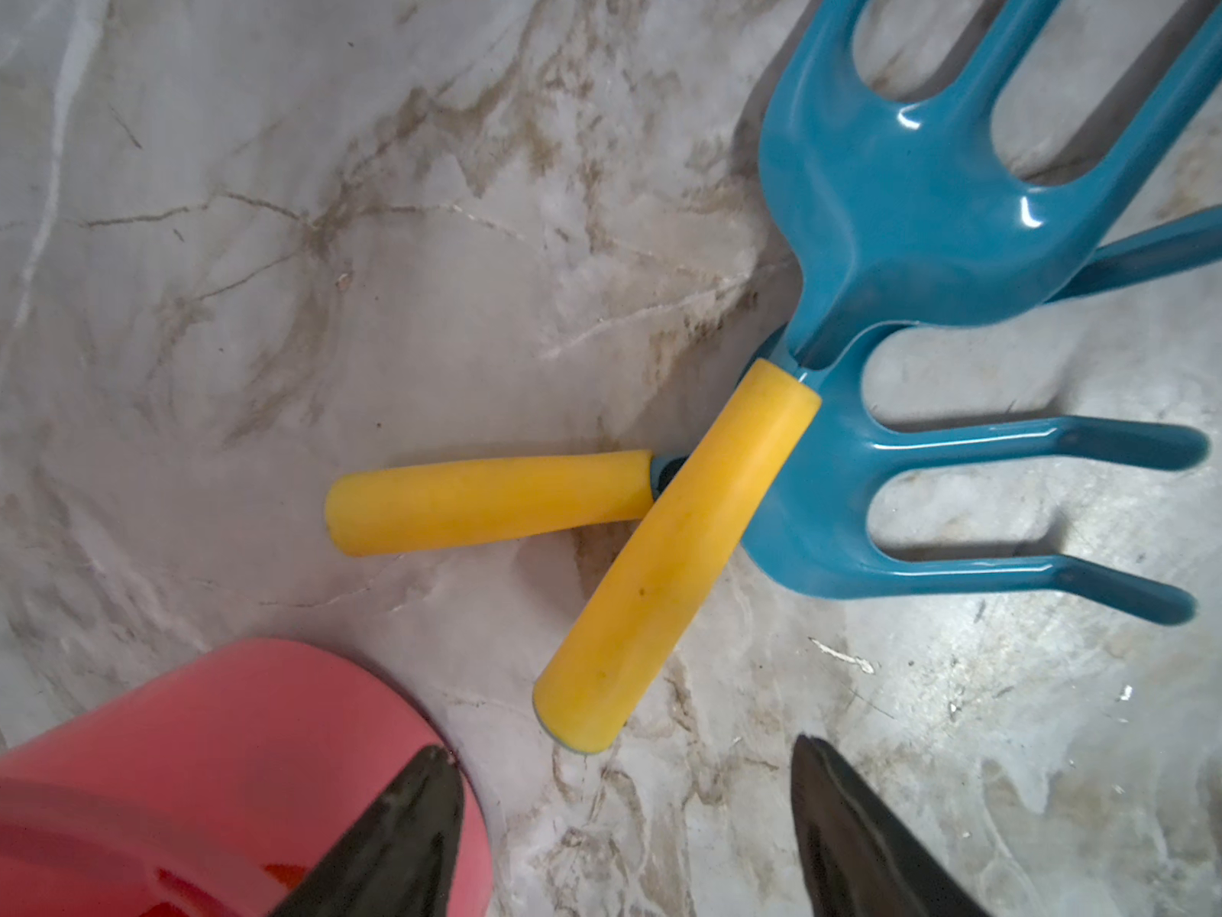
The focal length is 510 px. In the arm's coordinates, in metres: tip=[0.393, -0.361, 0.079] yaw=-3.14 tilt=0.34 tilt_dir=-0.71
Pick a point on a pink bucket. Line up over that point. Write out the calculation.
Pink bucket: at (221, 716)
Going straight down, the gripper lands at: (660, 670)
Error right in the picture: about -0.135 m
Error up in the picture: about -0.033 m
Picture right, in the arm's axes = (cos(yaw), sin(yaw)) = (cos(-3.14), sin(-3.14)) = (-1.000, -0.002)
Picture up, in the arm's axes = (-sin(yaw), cos(yaw)) = (0.002, -1.000)
Move = error right * picture right + error up * picture up = -0.135 * (-1.000, -0.002) + (-0.033) * (0.002, -1.000) = (0.135, 0.033) m
Target = tip + move = (0.393, -0.361) + (0.135, 0.033) = (0.528, -0.328) m
Length of the move = sqrt(0.135^2 + 0.033^2) = 0.139 m
Already lined up (within 0.02 m)? 0.139 >= 0.02, so no
